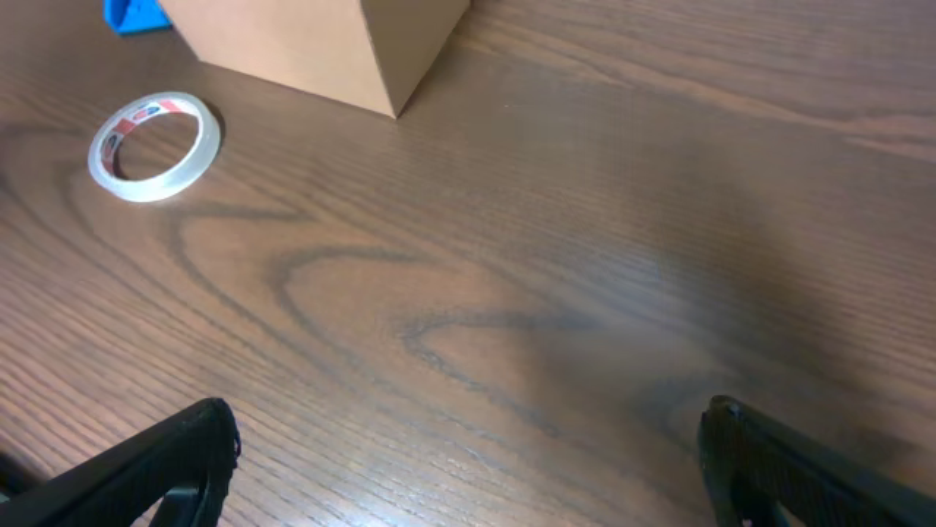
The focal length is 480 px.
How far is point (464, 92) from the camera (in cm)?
35.3
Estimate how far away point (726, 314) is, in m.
0.265
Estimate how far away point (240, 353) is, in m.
0.281
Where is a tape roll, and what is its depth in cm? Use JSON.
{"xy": [164, 185], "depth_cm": 33.1}
